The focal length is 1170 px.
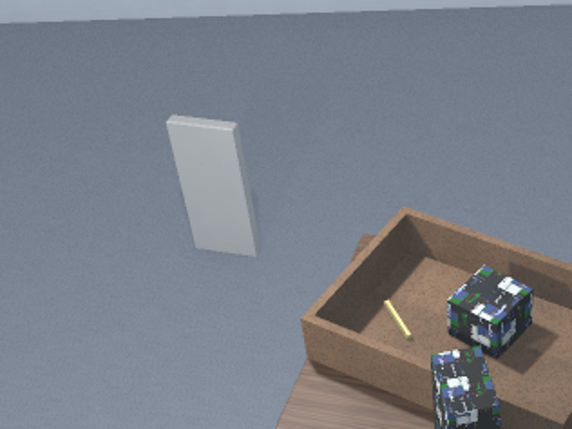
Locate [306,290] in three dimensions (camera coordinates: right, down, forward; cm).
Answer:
(5.2, 19.1, 297.2)

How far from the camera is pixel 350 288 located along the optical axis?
5.270 feet

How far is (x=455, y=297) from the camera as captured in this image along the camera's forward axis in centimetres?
154.2

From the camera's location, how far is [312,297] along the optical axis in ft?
9.677

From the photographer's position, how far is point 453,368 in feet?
4.319

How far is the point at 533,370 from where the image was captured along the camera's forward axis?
59.63 inches

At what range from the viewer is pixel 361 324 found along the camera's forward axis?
1621 millimetres

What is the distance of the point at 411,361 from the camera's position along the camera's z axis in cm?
145.9

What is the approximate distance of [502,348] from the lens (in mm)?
1535

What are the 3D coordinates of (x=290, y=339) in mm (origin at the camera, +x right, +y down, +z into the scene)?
(10, 301, 2847)

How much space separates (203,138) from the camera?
288.3 centimetres

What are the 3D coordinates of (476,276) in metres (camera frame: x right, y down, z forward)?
(0.256, 0.082, 1.569)
